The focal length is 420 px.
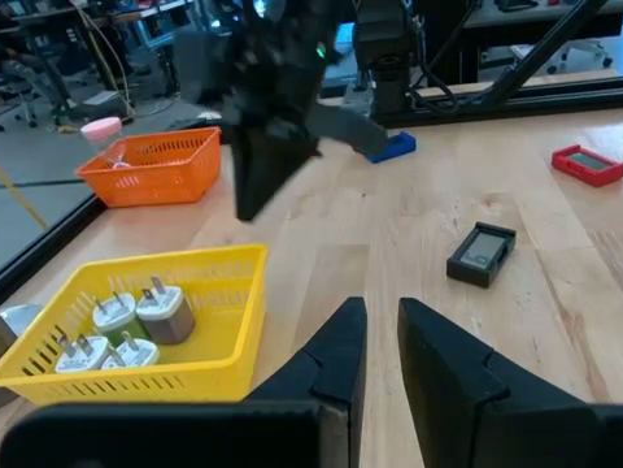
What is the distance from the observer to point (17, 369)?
0.27 metres

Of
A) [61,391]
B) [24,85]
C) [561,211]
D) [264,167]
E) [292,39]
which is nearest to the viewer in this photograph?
[61,391]

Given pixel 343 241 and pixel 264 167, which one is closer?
pixel 264 167

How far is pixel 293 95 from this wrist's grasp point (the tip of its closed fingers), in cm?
21.4

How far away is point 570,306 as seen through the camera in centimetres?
28.2

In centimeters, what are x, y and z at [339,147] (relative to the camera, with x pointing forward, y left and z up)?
(58.8, -4.0, 12.1)

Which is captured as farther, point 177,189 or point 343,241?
point 177,189

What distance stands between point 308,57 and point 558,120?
40.6 centimetres

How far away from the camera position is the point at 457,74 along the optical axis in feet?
2.95

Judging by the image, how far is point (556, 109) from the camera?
55.1cm

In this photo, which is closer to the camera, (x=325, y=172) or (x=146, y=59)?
(x=325, y=172)

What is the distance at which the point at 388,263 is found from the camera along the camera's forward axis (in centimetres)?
35.9

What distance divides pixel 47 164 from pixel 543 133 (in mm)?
3799

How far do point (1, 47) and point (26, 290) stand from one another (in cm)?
436.8

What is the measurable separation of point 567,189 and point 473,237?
0.14 metres

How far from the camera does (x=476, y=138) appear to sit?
532 mm

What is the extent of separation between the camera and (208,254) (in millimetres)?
311

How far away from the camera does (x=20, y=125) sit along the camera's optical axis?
461.4 centimetres

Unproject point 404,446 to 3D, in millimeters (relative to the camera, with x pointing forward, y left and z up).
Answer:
(226, -51, -117)

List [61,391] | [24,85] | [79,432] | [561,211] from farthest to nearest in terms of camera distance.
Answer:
1. [24,85]
2. [561,211]
3. [61,391]
4. [79,432]

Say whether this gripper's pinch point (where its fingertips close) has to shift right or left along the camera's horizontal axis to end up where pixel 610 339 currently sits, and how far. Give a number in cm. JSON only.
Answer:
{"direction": "right", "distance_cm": 17.3}

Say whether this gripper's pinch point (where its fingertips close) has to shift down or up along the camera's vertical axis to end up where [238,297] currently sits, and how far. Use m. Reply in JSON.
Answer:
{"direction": "down", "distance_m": 0.028}

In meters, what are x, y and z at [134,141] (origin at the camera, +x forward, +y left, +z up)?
(0.583, 0.238, 0.125)

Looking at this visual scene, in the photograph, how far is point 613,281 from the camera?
0.29 m

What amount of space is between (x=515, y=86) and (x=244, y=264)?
46.8 centimetres

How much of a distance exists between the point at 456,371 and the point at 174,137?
0.58 meters

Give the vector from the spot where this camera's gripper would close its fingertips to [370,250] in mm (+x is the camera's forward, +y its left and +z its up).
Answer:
(272, -36, 6)
